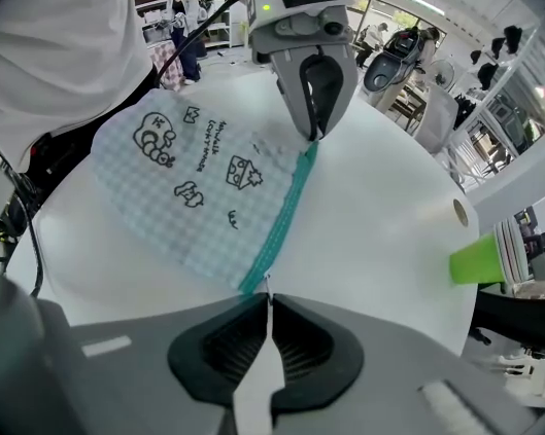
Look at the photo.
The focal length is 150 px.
Would point (394, 102) be farther from the viewpoint than point (367, 152)? (Y/N) Y.
Would point (339, 137) be farther from the viewpoint than point (361, 259)? (Y/N) Y.
Would point (410, 181) be farther from the viewpoint than point (373, 292)? (Y/N) Y.
